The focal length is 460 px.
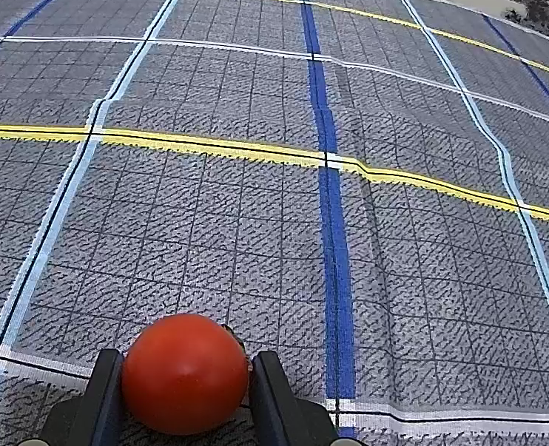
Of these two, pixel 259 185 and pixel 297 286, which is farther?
pixel 259 185

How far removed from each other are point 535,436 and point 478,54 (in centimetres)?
31.0

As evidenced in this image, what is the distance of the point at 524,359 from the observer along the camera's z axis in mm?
144

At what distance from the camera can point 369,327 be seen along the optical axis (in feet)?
0.472

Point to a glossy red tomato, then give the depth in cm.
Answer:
[187,373], 9.7 cm

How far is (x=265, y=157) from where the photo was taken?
194 mm

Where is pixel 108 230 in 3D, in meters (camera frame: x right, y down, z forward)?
(-0.059, 0.002, 0.154)

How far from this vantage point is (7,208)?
15.4 cm

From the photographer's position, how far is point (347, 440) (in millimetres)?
81

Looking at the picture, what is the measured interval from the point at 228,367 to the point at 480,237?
0.431ft

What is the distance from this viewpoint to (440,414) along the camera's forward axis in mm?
126

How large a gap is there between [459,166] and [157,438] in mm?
184

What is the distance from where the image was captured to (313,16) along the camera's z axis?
0.322 m

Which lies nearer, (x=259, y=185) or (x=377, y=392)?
(x=377, y=392)

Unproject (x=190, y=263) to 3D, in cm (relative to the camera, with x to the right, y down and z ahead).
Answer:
(-2.8, 1.4, 15.0)

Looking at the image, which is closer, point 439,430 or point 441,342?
point 439,430

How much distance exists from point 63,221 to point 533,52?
0.455 meters

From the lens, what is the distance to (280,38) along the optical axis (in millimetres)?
283
